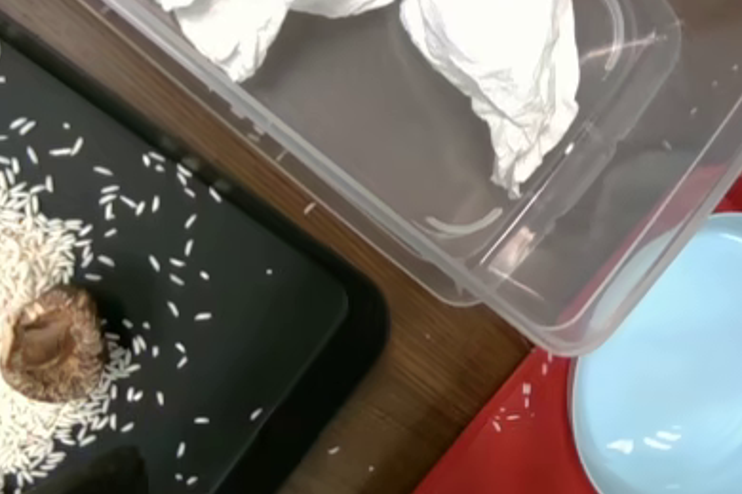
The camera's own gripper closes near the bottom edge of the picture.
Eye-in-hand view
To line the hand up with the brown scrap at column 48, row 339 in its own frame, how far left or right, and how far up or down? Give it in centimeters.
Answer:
left by 14.9 centimeters, down by 5.3 centimeters
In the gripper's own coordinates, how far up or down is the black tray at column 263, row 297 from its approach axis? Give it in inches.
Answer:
down by 2.5 inches
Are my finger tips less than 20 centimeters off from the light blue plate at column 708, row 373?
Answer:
no
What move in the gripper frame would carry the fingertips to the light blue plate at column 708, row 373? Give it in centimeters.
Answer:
right by 15.1 centimeters, down by 14.9 centimeters, forward by 22.8 centimeters
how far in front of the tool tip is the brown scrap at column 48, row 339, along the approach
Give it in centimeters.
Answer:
11.9 centimeters
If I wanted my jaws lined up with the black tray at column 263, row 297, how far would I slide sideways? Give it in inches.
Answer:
left by 3.3 inches
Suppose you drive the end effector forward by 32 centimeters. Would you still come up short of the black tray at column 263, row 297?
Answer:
no
